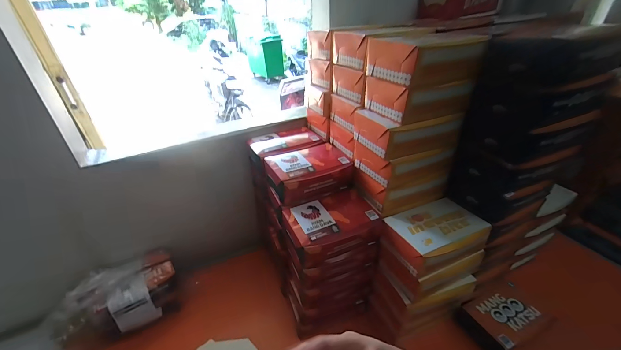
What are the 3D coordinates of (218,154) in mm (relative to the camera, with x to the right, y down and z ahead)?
(-255, -58, 758)

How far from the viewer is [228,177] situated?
77.6 cm

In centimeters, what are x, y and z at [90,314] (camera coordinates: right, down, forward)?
(-49.1, 31.2, 61.4)

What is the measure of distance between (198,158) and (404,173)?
20.83 inches

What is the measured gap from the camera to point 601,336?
3.775 feet

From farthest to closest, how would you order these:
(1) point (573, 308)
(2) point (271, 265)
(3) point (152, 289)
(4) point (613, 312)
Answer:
(1) point (573, 308), (4) point (613, 312), (2) point (271, 265), (3) point (152, 289)

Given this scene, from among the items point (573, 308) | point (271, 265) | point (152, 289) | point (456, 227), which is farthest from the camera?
point (573, 308)

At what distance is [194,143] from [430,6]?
0.75 meters

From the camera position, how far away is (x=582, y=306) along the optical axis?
1133 millimetres

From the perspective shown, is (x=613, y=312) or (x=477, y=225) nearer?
(x=477, y=225)

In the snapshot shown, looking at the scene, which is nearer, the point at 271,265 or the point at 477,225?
the point at 477,225

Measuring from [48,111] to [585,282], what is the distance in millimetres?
1717

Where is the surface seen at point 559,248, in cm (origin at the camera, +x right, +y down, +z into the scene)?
(94.0, 27.7, 103.7)

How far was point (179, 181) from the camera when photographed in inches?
28.80

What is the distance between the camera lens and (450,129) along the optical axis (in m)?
0.52

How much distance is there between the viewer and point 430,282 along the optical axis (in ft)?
1.75

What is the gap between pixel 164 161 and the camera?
70.7 centimetres

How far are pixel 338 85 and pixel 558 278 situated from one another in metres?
1.28

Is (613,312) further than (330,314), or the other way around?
(613,312)

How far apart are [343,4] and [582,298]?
4.788 feet

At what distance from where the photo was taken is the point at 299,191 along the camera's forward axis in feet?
1.90

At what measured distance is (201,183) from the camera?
75.4 centimetres

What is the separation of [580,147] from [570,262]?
0.53 meters
